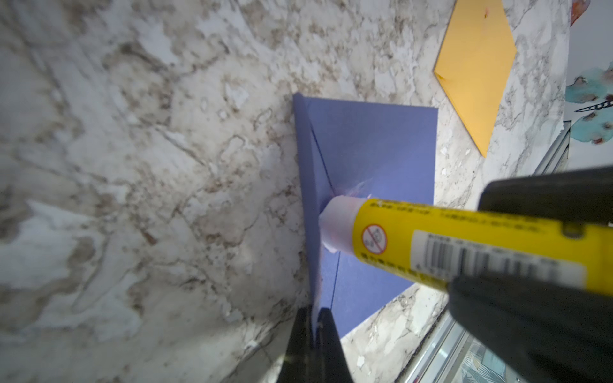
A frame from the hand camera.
Taking the point at (197, 160) as the reference, the blue envelope at (374, 149) is farther away by 4 cm.
Between the point at (434, 105) and the point at (275, 176), the greater distance from the camera belongs to the point at (434, 105).
From the lens, the point at (396, 76) is about 11 cm away.
Of the two, the point at (153, 199) and the point at (342, 217), the one nearest the camera is the point at (153, 199).
As the crow flies, the point at (275, 176) to the blue envelope at (374, 149) is 5 cm.
